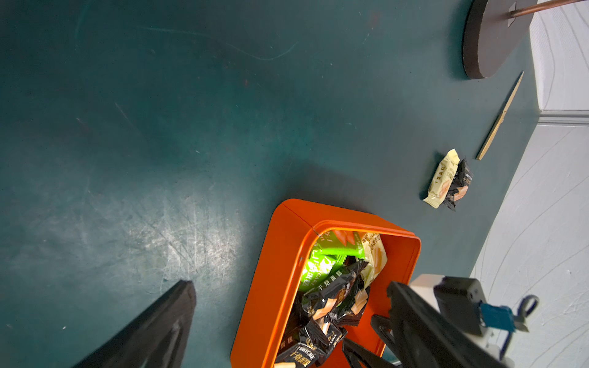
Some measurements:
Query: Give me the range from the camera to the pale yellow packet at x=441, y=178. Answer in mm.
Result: About 330 millimeters.
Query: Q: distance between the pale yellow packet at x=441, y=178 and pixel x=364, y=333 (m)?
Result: Around 0.247 meters.
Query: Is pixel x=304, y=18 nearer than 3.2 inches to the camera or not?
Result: No.
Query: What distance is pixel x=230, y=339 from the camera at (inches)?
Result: That's 8.0 inches.
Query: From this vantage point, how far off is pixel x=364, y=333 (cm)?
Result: The depth is 27.9 centimeters.
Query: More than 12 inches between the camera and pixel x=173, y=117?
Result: No.
